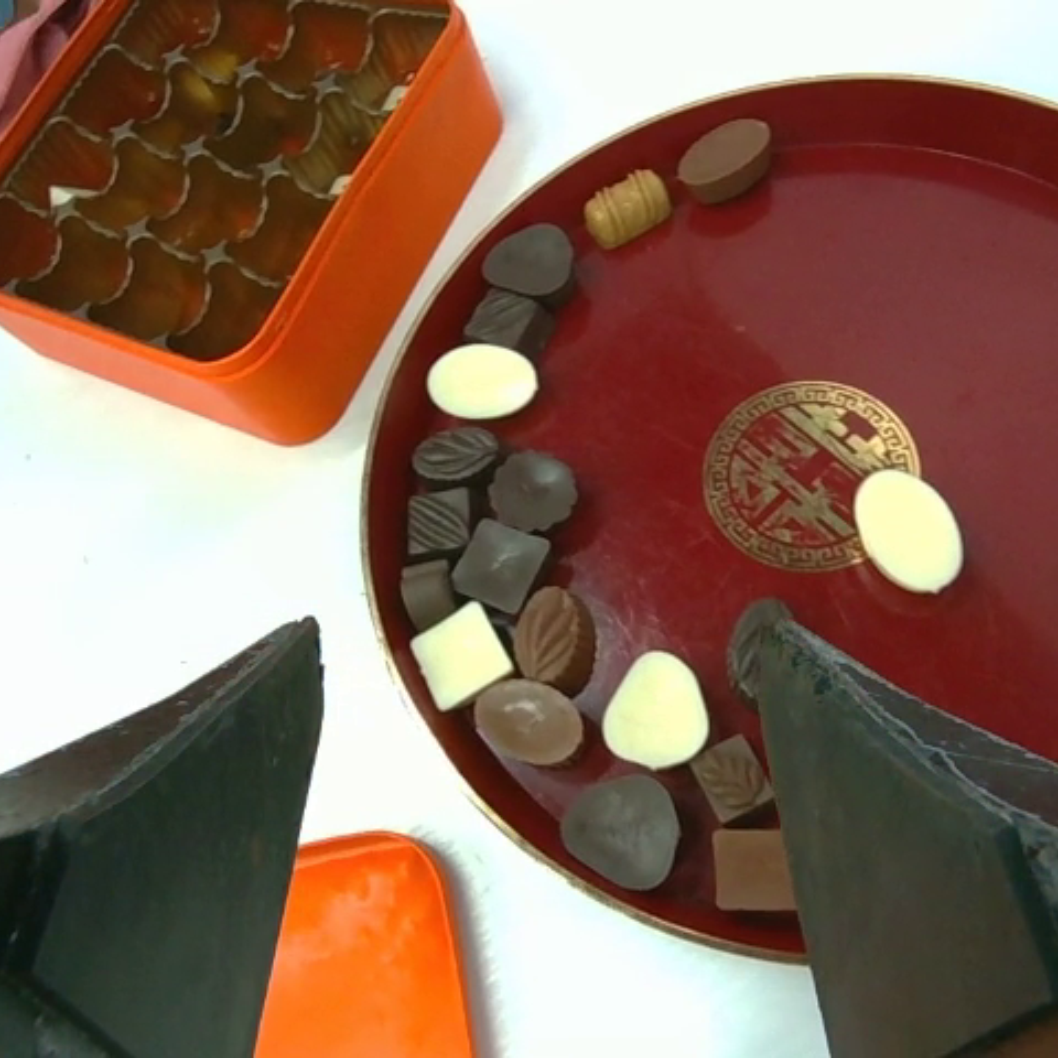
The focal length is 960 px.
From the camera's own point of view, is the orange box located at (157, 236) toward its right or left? left
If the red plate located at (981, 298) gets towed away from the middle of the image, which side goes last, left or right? left
